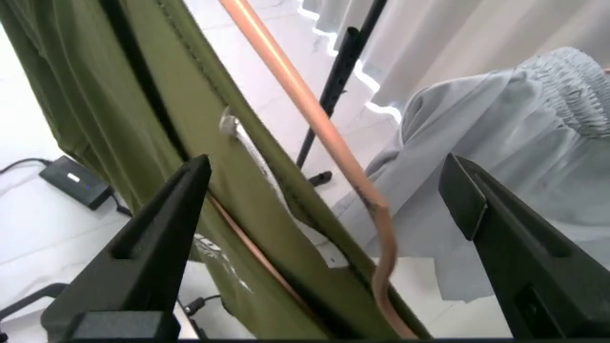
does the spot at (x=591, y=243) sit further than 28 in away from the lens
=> Nope.
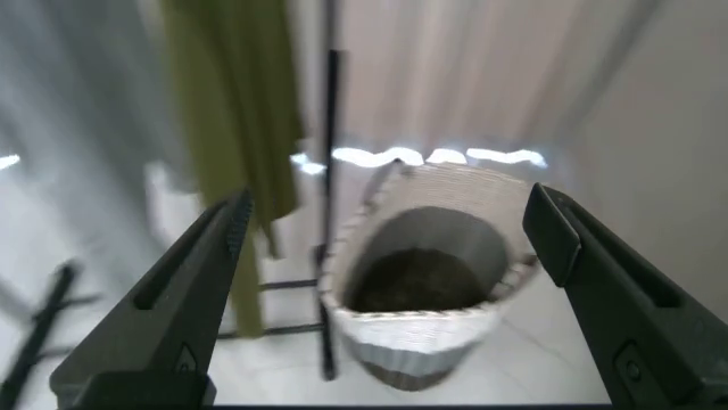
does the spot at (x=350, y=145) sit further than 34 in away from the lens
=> Yep.
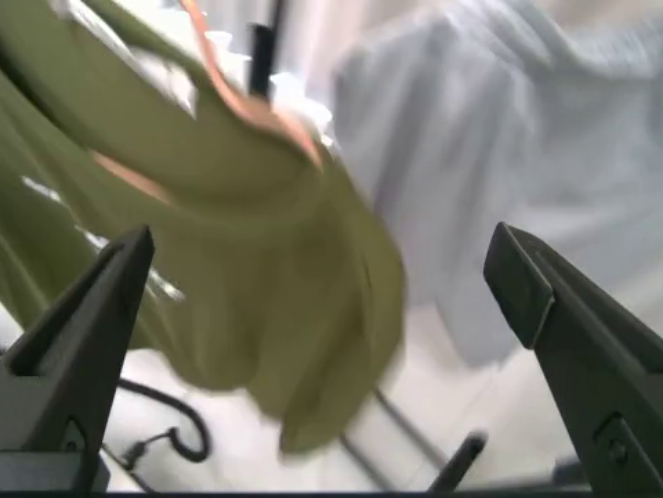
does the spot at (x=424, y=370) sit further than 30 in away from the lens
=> Yep.
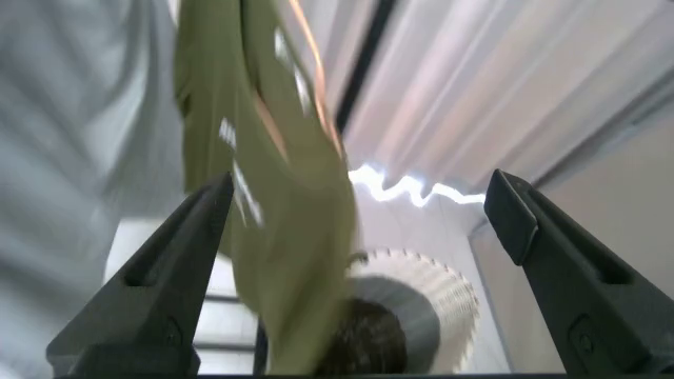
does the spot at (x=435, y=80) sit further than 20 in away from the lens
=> Yep.
